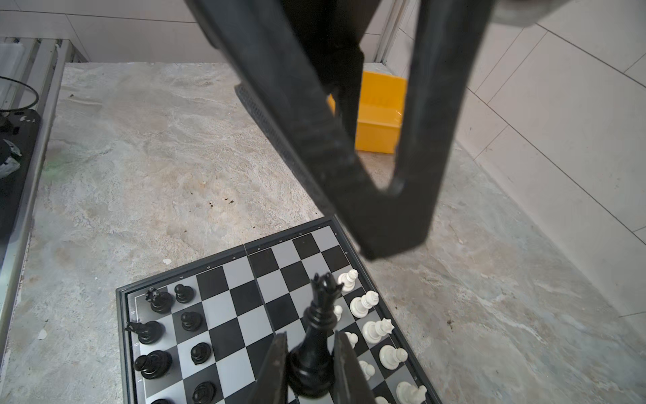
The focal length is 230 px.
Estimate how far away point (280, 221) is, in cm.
31.7
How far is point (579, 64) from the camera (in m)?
0.351
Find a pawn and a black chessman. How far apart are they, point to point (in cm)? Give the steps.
Pawn: pixel (357, 312), depth ≈ 24.4 cm
Black chessman: pixel (160, 299), depth ≈ 21.2 cm
Gap in the image plane ≈ 19.3 cm
Depth gap = 24.4 - 21.2 = 3.2 cm
Straight-line distance = sqrt(gap in the image plane^2 + depth gap^2) = sqrt(19.3^2 + 3.2^2) = 19.6 cm
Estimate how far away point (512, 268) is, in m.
0.350
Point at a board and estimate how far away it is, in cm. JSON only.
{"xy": [250, 282], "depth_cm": 24.6}
